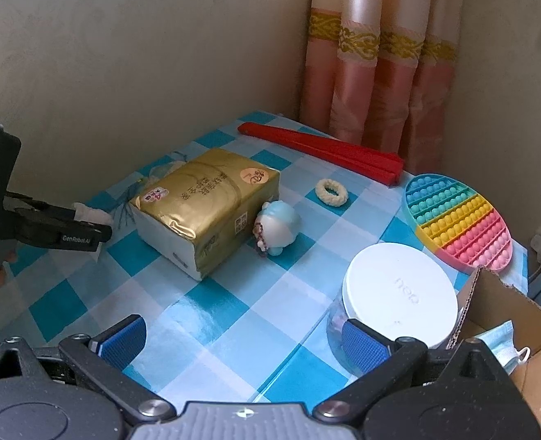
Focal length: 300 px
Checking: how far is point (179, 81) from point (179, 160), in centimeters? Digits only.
12.4

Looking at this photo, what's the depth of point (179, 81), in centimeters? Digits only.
41.1

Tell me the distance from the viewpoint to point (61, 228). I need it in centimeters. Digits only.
18.9

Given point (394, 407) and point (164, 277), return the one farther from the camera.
point (164, 277)

